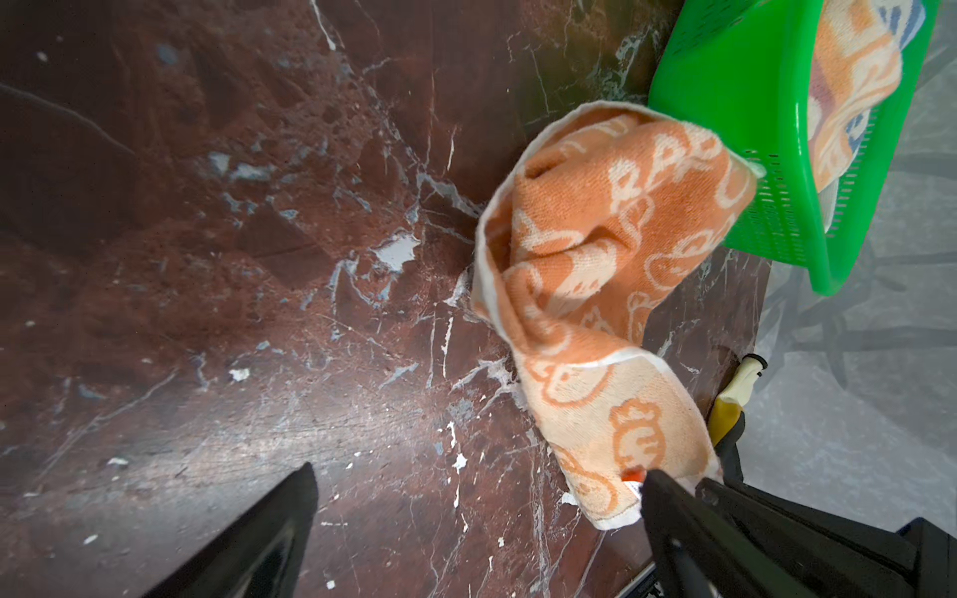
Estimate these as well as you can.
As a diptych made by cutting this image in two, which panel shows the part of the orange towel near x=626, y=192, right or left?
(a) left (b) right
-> b
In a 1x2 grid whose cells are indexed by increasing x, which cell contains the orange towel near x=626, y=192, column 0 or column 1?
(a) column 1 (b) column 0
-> a
